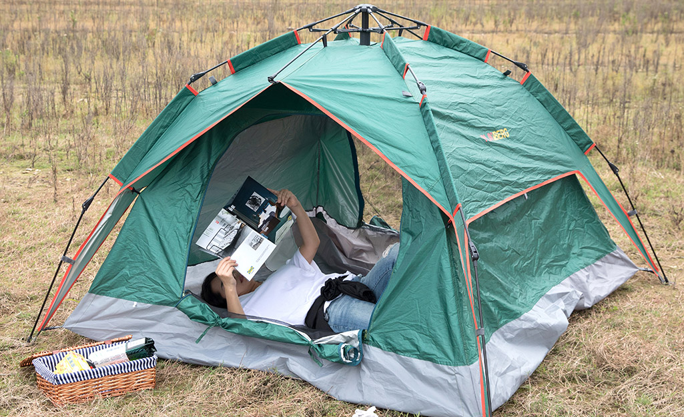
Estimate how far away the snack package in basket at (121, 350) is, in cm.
266.2
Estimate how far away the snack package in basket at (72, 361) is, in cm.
260.7
